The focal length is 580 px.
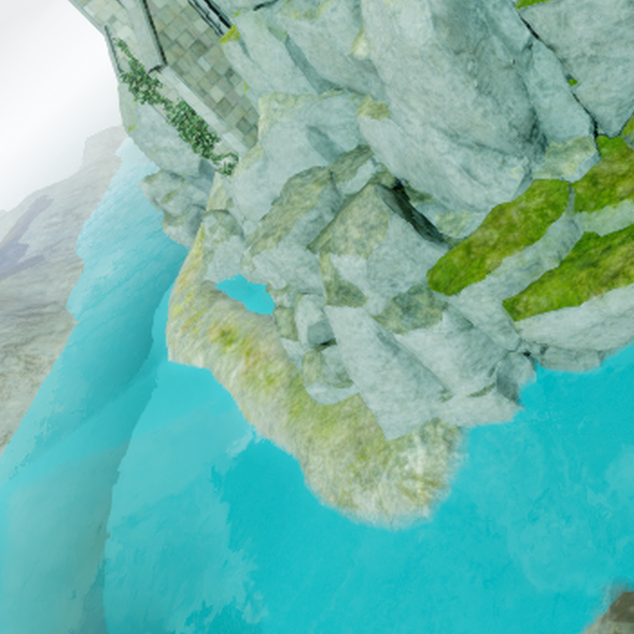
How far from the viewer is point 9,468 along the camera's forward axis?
109 feet

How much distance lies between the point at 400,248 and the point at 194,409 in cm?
1510

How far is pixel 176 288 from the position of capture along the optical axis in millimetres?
31683

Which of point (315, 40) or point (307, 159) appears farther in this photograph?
point (307, 159)

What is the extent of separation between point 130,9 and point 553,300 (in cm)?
1454

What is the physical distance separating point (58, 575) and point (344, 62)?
26.7 metres

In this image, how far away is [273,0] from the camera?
15175mm

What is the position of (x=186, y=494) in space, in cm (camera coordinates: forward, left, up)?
(2130, 432, -602)

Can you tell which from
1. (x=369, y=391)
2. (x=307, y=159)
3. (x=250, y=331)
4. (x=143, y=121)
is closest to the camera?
(x=369, y=391)

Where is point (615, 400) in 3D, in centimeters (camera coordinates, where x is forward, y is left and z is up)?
(1166, -633, -174)

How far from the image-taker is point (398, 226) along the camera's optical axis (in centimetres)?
1176

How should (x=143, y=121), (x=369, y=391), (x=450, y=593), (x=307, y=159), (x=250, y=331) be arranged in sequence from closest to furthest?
1. (x=450, y=593)
2. (x=369, y=391)
3. (x=307, y=159)
4. (x=250, y=331)
5. (x=143, y=121)

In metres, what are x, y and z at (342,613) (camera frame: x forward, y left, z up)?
(13.09, -0.65, -6.37)

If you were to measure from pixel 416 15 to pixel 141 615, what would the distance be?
854 inches

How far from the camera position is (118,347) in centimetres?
3933

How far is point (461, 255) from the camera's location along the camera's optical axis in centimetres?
1158

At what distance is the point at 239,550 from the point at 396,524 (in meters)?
6.17

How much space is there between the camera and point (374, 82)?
12.4 m

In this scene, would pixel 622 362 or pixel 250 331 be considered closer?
pixel 622 362

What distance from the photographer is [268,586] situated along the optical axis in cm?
1533

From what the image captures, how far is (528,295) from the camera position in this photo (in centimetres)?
1096

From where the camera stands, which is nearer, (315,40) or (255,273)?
(315,40)

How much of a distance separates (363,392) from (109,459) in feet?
76.4
